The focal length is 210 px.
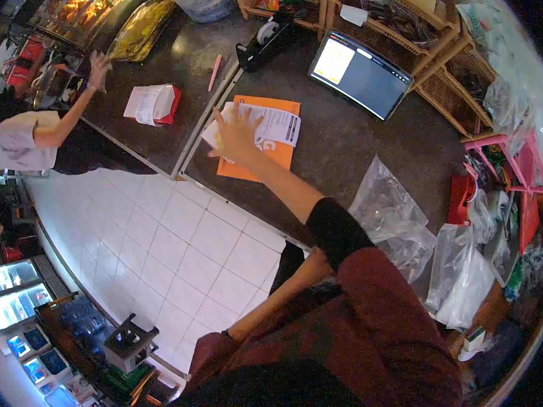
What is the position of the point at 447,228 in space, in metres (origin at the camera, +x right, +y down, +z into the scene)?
(0.572, 0.080, 0.488)

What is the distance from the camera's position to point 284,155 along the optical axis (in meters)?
0.49

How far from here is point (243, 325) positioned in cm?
35.2

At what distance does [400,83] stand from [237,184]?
52.2 cm

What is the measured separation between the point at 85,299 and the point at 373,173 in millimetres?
3172

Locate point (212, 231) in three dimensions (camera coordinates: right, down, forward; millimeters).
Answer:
(-415, 202, 1435)

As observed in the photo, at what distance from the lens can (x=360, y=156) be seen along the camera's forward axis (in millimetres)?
515

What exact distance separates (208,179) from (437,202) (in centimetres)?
68.5

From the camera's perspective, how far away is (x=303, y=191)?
34.5 centimetres

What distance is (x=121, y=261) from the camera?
1559mm

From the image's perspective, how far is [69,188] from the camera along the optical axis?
149.7cm

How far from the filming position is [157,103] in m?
0.48

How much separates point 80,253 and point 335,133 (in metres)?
2.81

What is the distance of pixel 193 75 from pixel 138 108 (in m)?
0.20

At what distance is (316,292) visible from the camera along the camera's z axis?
32.5cm

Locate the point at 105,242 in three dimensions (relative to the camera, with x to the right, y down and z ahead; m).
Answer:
(-1.657, 0.403, 1.579)

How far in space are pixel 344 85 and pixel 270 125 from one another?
0.782 feet

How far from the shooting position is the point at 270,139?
487 mm
